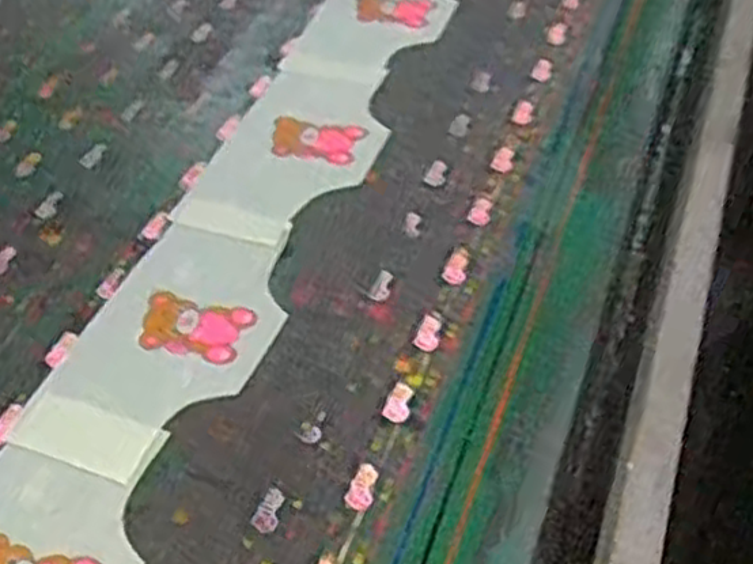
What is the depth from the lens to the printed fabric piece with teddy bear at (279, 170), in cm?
84.3
